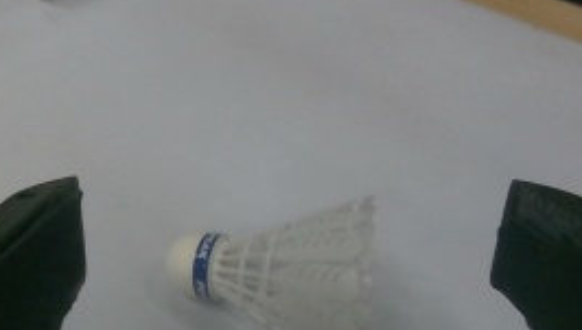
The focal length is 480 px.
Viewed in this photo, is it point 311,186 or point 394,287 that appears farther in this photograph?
point 311,186

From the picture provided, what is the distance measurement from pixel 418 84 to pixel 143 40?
0.573 ft

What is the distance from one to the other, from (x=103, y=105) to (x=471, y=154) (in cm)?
20.3

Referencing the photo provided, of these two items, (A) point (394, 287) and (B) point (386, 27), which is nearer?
(A) point (394, 287)

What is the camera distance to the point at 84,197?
21.5cm

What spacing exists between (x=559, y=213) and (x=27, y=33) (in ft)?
1.007

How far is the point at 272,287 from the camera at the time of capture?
157 millimetres

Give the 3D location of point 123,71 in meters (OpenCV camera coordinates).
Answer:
(-0.100, -0.056, 0.276)

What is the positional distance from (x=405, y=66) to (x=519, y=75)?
74 millimetres

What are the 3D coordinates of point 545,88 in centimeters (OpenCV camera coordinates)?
(15.9, -4.8, 31.7)

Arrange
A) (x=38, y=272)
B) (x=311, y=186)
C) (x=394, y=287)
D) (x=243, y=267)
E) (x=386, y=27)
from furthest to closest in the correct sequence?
(x=386, y=27)
(x=311, y=186)
(x=394, y=287)
(x=243, y=267)
(x=38, y=272)

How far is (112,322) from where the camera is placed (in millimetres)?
180

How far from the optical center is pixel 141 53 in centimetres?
28.8

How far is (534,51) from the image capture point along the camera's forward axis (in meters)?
0.342

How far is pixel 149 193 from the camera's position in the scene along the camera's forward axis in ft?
0.730

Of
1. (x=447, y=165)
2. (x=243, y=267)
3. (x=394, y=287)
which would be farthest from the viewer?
(x=447, y=165)

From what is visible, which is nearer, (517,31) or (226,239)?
(226,239)

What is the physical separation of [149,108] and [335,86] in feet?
0.364

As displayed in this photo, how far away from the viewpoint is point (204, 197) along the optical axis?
0.739 ft

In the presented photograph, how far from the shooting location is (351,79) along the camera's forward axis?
297 millimetres

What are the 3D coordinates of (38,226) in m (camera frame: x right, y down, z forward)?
(-0.039, 0.010, 0.070)

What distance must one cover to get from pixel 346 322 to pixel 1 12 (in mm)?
298

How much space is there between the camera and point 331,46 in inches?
12.48
